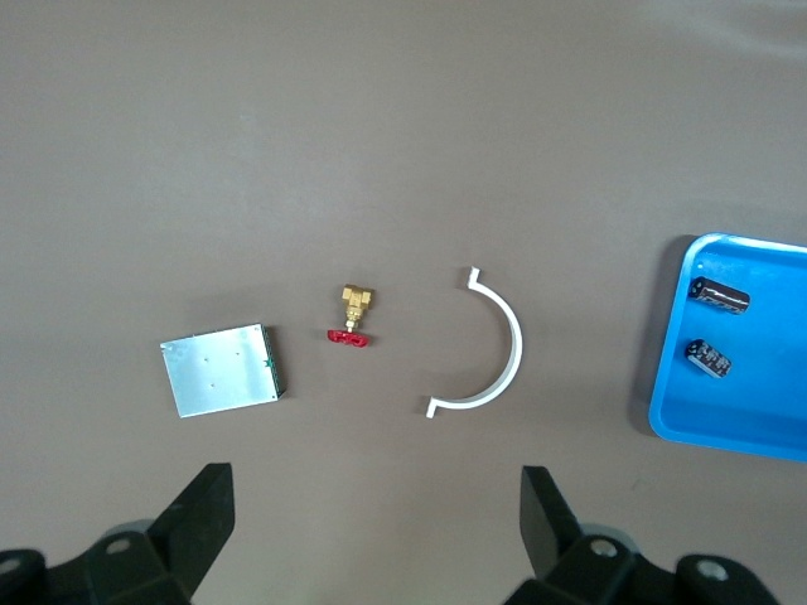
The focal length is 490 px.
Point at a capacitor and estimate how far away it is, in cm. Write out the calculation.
Position in the image: (719, 294)
Edge pixels: (690, 284), (748, 305)
Size in pixels = sqrt((748 - 690)^2 + (305 - 284)^2) = 62 px
True size: about 7.1 cm
Depth = focal length * true size / size in pixels = 490 * 7.1 / 62 = 56.1 cm
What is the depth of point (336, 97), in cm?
59.7
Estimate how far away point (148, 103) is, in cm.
60.1
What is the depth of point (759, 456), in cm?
64.3
